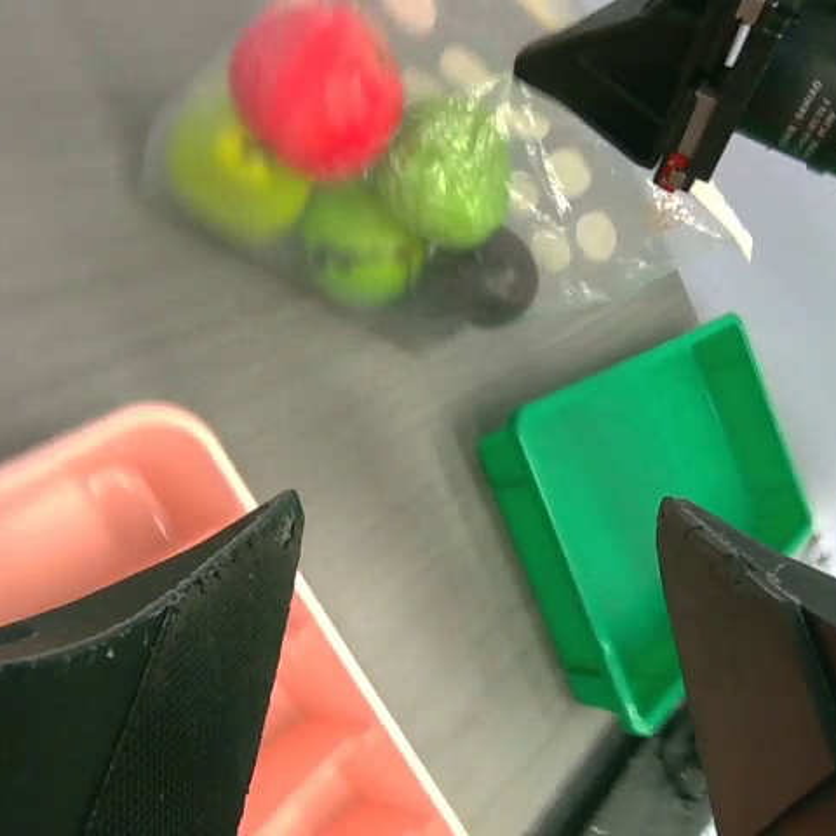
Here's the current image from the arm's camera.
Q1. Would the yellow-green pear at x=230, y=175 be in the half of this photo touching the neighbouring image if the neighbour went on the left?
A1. yes

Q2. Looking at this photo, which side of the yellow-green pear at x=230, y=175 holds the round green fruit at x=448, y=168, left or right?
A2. right

